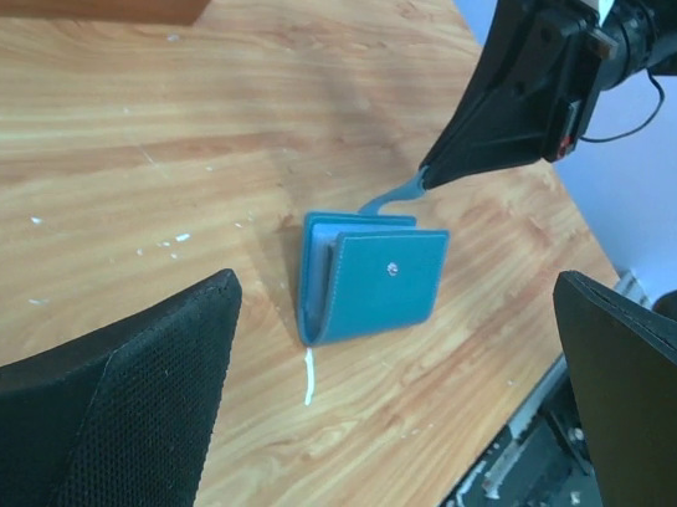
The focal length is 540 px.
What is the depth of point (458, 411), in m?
0.387
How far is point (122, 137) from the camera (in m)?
0.299
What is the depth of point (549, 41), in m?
0.284
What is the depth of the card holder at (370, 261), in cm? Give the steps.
True span ≈ 7.6 cm
Edges: (370, 335), (375, 215)
Apparent span = √((375 - 370)² + (335 - 215)²) = 120 px
Distance = focal length · true span / apparent span = 540 · 7.6 / 120 = 34.2 cm
